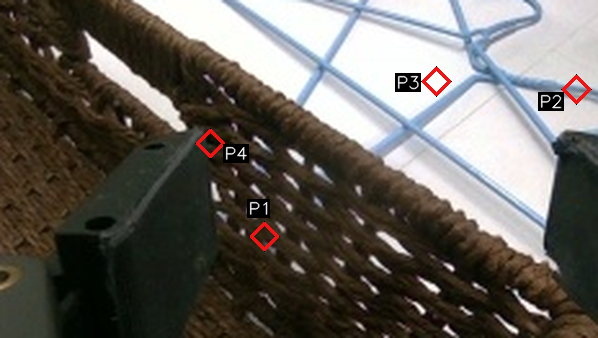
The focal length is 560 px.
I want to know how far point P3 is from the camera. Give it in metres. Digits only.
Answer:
0.368
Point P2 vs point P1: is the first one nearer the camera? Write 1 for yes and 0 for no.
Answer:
0
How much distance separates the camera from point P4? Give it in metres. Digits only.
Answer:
0.208
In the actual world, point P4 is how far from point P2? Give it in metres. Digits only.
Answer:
0.271
